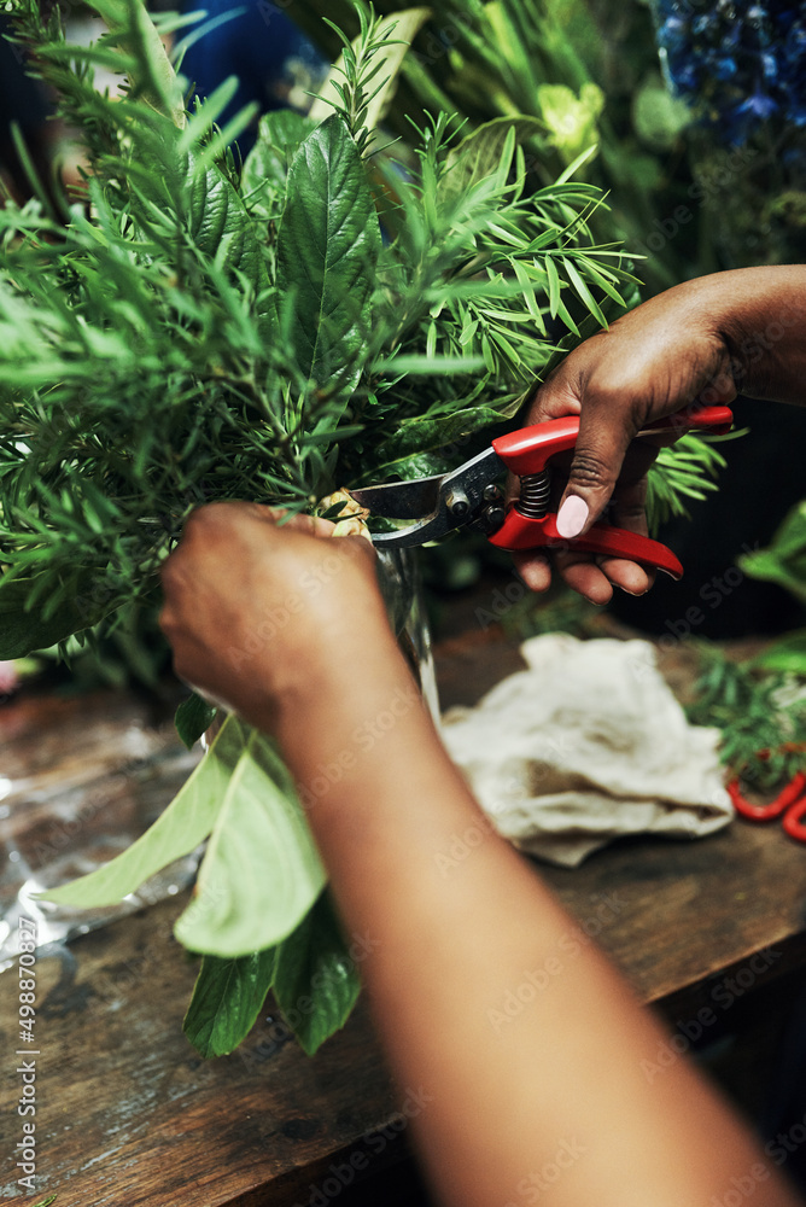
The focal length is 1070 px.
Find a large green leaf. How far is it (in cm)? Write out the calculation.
Location: (330, 255)
Opposite edges: (330, 117), (330, 388)
Apparent size = 388 - 117 = 271 px
Real size ≈ 12.8 cm
Depth = focal length × real size / apparent size = 1070 × 12.8 / 271 = 50.5 cm
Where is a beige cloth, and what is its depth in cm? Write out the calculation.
Location: (588, 752)
Opposite edges: (445, 721), (720, 781)
Apparent size = √((720 - 445)² + (781 - 721)²) = 281 px
Real size ≈ 20.5 cm
Depth = focal length × real size / apparent size = 1070 × 20.5 / 281 = 78.1 cm
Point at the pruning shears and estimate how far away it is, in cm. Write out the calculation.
Location: (531, 505)
Opposite edges: (361, 505), (730, 425)
Apparent size = √((730 - 361)² + (505 - 425)²) = 378 px
Real size ≈ 19.9 cm
Depth = focal length × real size / apparent size = 1070 × 19.9 / 378 = 56.3 cm
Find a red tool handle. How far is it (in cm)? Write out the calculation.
Location: (567, 431)
Opposite edges: (497, 450), (731, 414)
Apparent size = √((731 - 497)² + (450 - 414)²) = 237 px
Real size ≈ 12.1 cm
Depth = focal length × real size / apparent size = 1070 × 12.1 / 237 = 54.6 cm
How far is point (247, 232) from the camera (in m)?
0.497
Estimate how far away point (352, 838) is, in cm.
43.5
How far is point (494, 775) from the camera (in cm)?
77.3
